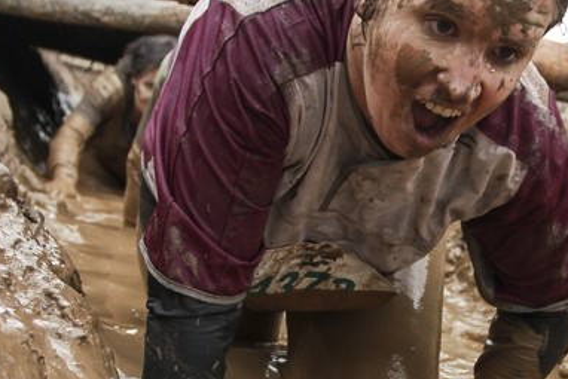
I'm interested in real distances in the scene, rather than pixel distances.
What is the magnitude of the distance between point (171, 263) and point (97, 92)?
481 centimetres

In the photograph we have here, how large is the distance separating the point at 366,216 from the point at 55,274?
0.76 metres

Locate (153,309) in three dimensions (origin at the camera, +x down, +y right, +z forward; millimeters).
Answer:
(242, -260, 2245)

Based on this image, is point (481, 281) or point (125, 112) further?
point (125, 112)

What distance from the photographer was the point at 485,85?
79.7 inches

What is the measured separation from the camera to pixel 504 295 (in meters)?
2.68

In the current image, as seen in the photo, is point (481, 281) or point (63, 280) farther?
point (481, 281)

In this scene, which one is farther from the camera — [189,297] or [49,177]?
[49,177]

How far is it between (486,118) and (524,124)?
99 millimetres

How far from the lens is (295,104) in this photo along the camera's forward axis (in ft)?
7.17

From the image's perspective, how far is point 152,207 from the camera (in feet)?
9.02

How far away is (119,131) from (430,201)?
4789 mm

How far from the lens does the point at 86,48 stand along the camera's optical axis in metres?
7.49

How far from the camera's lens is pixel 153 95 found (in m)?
3.41

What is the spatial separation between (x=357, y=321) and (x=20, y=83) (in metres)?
5.30

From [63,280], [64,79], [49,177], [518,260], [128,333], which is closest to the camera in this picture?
[63,280]

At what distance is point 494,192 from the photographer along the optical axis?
7.88 ft

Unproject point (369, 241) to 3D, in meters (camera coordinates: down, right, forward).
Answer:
(0.12, 0.20, 2.63)

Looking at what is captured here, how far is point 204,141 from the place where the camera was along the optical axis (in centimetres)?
214

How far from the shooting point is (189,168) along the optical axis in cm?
216

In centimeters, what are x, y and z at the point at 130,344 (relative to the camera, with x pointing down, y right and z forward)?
(42, -42, 304)

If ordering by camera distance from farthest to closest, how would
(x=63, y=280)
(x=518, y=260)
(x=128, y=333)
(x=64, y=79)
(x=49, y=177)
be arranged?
(x=64, y=79) → (x=49, y=177) → (x=128, y=333) → (x=518, y=260) → (x=63, y=280)

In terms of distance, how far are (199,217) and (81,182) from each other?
478cm
